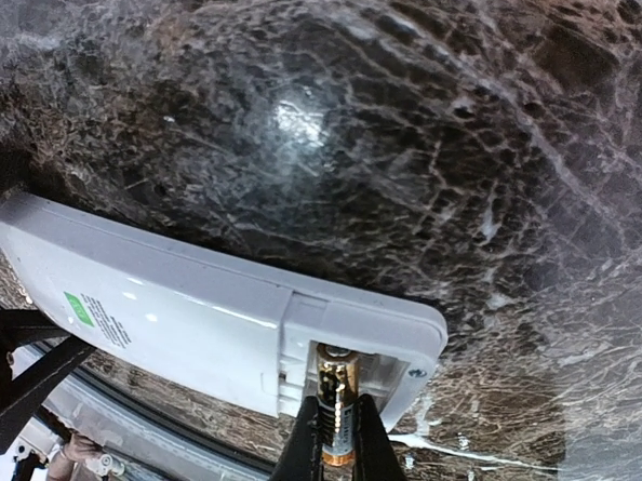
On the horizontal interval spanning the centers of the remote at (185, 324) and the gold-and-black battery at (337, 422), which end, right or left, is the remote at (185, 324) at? left
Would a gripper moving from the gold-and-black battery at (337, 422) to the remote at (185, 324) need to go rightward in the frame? no
